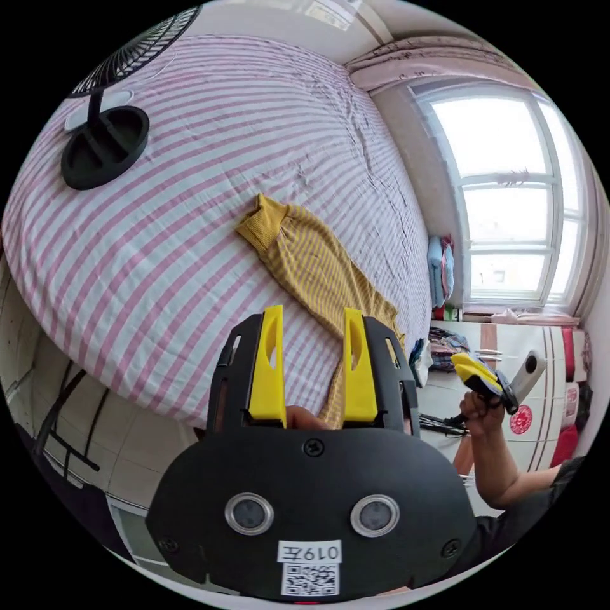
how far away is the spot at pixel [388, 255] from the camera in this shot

82.1cm

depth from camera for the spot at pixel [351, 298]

57.4cm

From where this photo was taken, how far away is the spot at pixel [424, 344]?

123.7cm

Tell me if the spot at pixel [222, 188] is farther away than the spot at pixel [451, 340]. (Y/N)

N

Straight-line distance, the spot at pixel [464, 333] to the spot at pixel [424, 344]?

140.6cm

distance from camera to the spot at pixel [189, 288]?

25.2cm

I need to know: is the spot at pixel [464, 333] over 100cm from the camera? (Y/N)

Y

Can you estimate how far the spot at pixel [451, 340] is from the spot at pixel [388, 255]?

187.4cm

